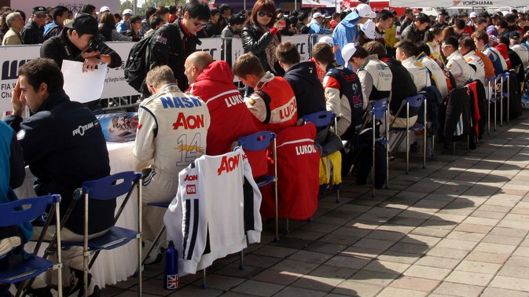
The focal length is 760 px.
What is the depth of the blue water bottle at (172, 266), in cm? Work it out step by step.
Opposite edges: (171, 241), (170, 290)
Physical size ≈ 30.3 cm
Size in pixels = √((171 − 170)² + (290 − 241)²) = 49 px
Depth = focal length × physical size / size in pixels = 760 × 30.3 / 49 = 470.0 cm
